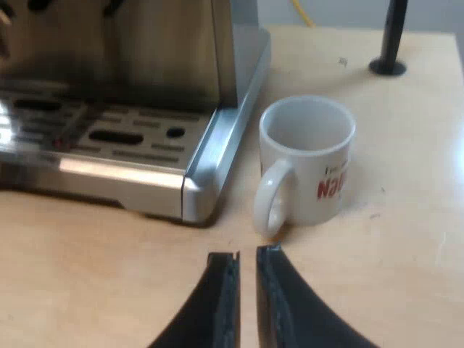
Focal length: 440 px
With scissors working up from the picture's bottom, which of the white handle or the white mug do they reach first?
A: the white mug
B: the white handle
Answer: B
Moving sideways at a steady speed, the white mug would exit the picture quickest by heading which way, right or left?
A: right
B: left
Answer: A
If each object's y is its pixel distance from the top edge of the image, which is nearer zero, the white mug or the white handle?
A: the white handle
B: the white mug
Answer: B
